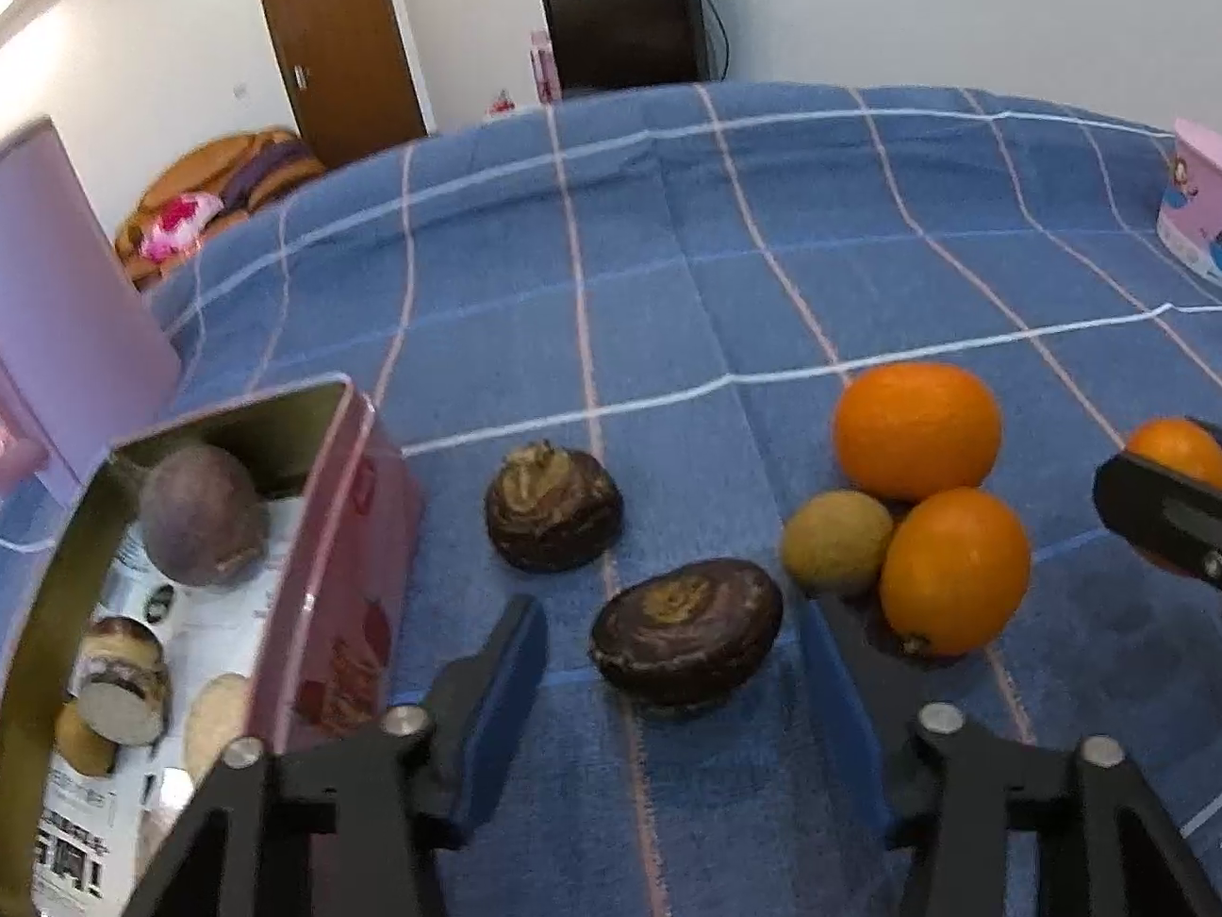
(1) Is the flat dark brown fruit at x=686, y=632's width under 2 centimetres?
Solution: Nope.
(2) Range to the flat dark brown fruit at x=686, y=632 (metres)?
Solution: 0.111
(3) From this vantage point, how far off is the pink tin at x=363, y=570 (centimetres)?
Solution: 13.2
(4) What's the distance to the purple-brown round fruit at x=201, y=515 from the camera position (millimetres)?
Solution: 136
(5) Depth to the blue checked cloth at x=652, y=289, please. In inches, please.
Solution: 9.7
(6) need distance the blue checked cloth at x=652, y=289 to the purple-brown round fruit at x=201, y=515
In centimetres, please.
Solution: 19.9
